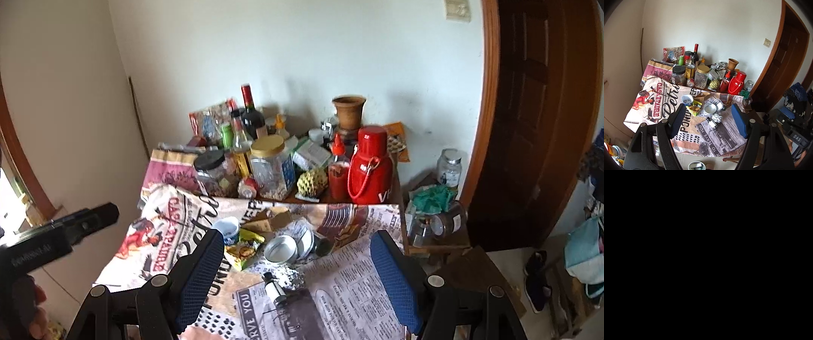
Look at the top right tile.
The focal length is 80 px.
Operator: Width of the blue-white yogurt cup @ (687, 100) please. Measure in cm. Round it.
Robot: roughly 7 centimetres
Operator: In this image, which is closer: the blue-white yogurt cup @ (687, 100) or the crumpled foil ball @ (716, 117)?
Robot: Should be the crumpled foil ball.
